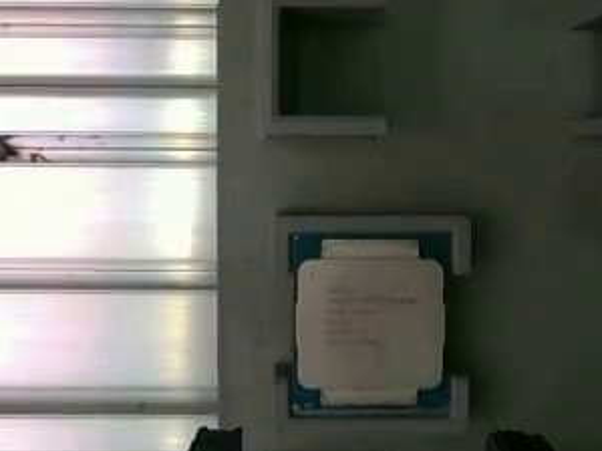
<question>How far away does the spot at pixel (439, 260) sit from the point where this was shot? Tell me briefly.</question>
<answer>The camera is 23.5 centimetres from the spot at pixel (439, 260).</answer>
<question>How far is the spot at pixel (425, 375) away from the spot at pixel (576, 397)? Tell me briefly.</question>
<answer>The distance is about 5.3 centimetres.</answer>
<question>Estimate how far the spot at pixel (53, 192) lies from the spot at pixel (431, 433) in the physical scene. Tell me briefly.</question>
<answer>I get 14.0 centimetres.</answer>
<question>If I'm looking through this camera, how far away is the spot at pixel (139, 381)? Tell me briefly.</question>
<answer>That's 25.7 centimetres.</answer>
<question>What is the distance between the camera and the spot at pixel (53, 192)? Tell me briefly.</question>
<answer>Maybe 25.0 centimetres.</answer>
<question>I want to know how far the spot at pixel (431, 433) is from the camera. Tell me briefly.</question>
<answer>About 25.2 centimetres.</answer>
